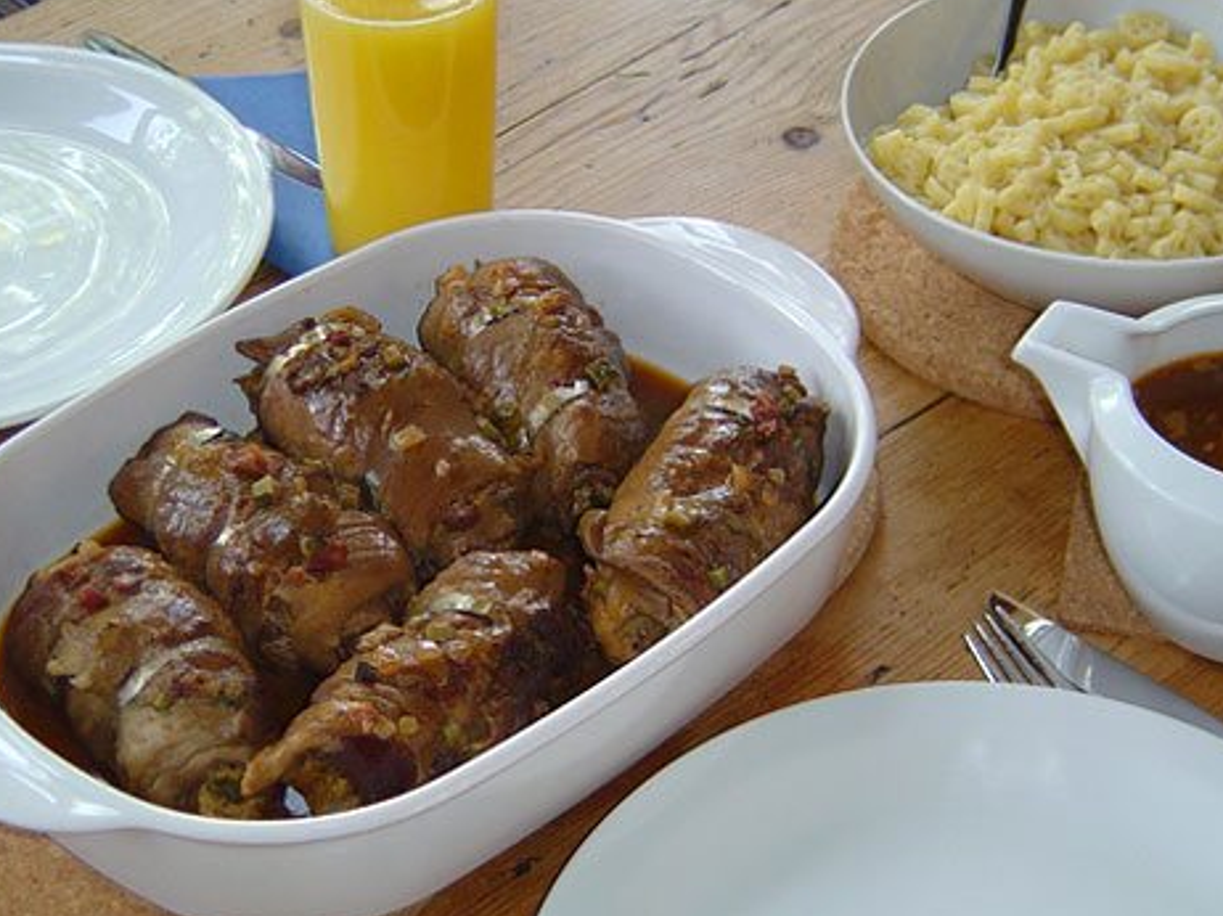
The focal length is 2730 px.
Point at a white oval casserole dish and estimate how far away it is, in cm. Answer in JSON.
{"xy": [517, 777], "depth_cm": 79.3}
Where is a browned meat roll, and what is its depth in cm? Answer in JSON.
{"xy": [430, 687], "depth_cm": 81.9}
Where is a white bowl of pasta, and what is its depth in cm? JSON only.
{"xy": [1107, 136], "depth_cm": 103.8}
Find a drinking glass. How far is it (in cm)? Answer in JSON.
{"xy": [401, 51], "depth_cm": 102.7}
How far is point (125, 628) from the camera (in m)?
0.839
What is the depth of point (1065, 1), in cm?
112.8
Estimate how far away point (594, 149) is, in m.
1.152
